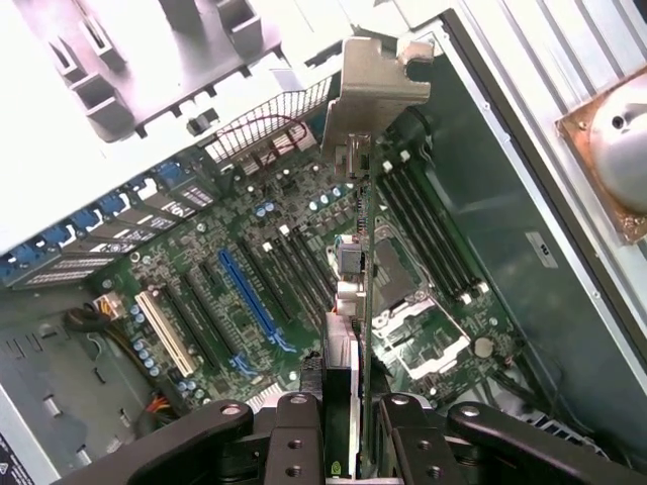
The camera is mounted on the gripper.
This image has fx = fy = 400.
Prompt: How far does the surface at <272, 232> lie from the point of view of this shot? A rough figure will do.
Response: around 378 millimeters

Prompt: The surface at <638, 120> is how far from the camera? A rough figure will do.
Response: around 384 millimeters

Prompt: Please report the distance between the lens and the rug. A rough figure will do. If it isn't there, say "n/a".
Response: n/a

Prompt: At which pixel can you see the gpu, and how far away, in mm? If it isn't there, say "n/a".
Response: <346, 354>, 133 millimeters

Prompt: At which pixel can you see the CPU socket, and how far away, in mm? If it isn't there, say "n/a".
Response: <420, 323>, 387 millimeters

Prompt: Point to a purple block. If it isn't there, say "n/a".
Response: n/a

